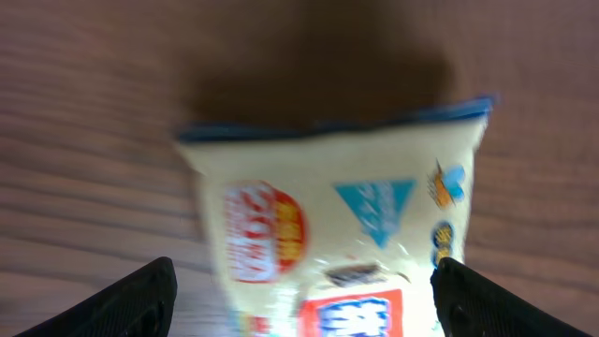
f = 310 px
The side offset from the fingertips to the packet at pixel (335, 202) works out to 0.015 metres to the right.
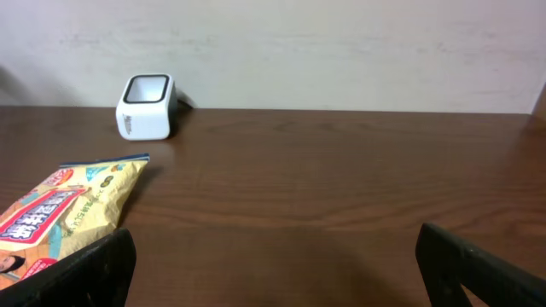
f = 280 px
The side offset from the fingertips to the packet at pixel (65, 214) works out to 0.218 metres to the left.
